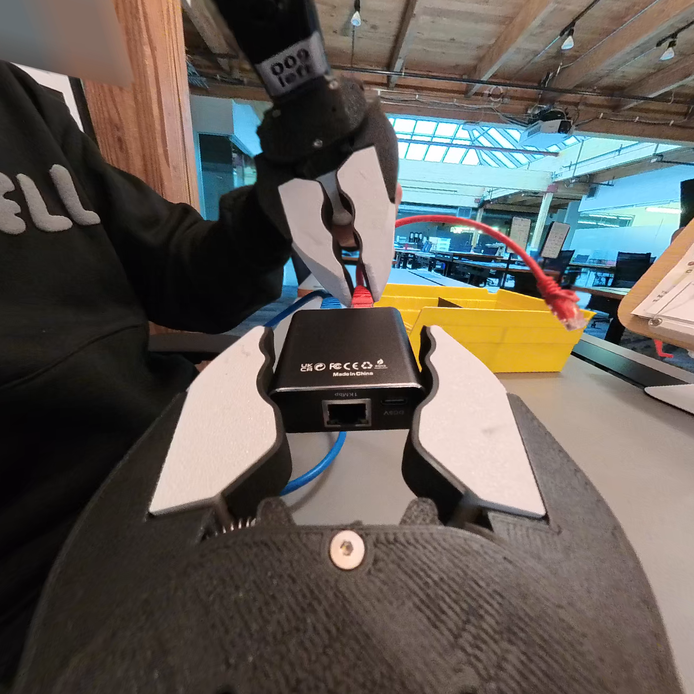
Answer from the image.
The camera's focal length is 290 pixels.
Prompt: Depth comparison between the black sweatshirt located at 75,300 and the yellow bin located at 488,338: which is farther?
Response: the yellow bin

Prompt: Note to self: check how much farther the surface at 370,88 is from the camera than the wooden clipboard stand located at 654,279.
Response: 4.08 metres

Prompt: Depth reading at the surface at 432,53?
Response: 4.10 metres

